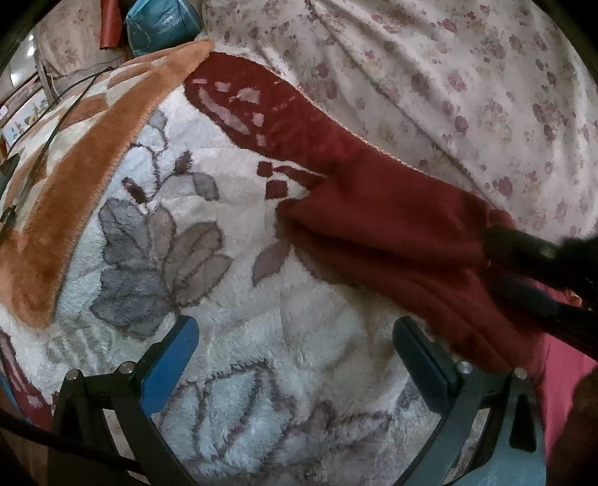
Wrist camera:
Query: What is the distance between the camera and the spot at 454,224? Tell me briefly.
Result: I'd say 133 millimetres.
Query: How far does the camera sit from the plush blanket at 299,336? Tell me briefly.
Result: I'd say 130 millimetres.
Query: What is the depth value of the spot at 469,146? Tell me briefly.
Result: Somewhere near 197 millimetres.
Query: How far away from the viewer does the spot at 435,298 sit? Tell me briefly.
Result: 116 millimetres or so.
Query: closest to cam between the spot at 336,123 and the spot at 270,228? Tell me briefly.
Result: the spot at 270,228
Query: distance from camera to the spot at 345,92? Tell me briefly.
Result: It's roughly 242 millimetres from the lens.
